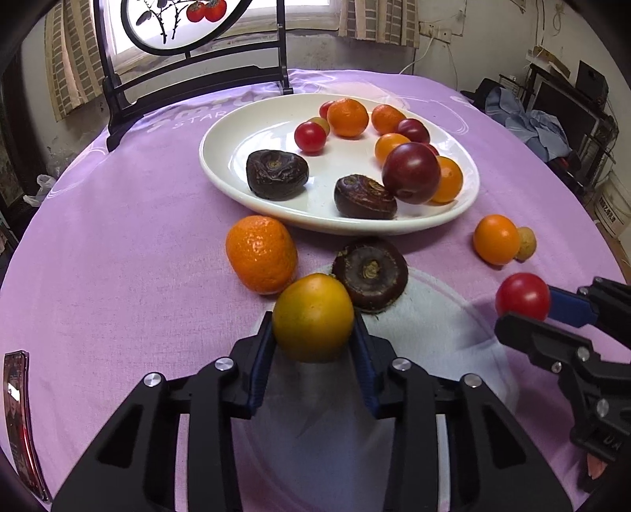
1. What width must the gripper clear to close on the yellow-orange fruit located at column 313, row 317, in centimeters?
Around 4 cm across.
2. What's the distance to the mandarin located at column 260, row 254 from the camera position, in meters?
Its depth is about 0.11 m.
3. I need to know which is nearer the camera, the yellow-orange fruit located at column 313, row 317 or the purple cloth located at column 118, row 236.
The yellow-orange fruit, I think.
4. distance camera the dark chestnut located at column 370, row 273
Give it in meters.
0.12 m.
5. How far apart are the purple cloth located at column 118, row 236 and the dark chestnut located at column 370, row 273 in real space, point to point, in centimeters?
Around 21 cm, point to point.
